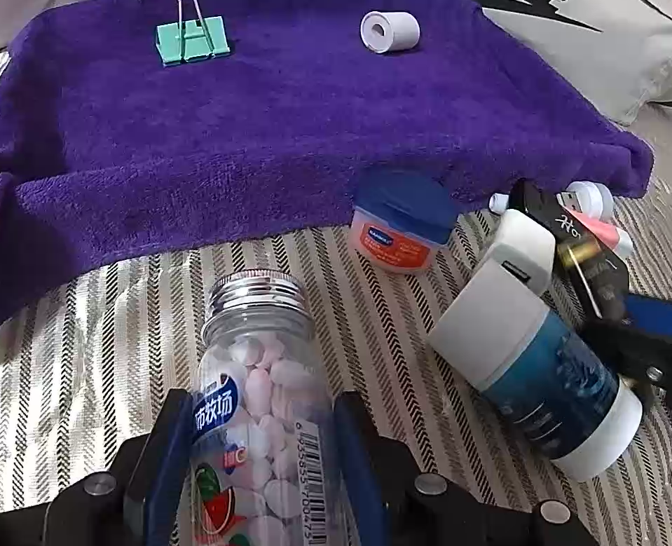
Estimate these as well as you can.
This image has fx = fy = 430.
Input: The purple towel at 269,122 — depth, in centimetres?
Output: 20.1 centimetres
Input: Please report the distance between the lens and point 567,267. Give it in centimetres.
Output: 16.1 centimetres
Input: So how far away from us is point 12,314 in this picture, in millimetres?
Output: 120 millimetres
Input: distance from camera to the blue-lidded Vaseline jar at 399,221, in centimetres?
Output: 14.1 centimetres
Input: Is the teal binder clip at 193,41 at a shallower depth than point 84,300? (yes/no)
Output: no
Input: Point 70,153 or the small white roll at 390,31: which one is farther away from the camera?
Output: the small white roll at 390,31
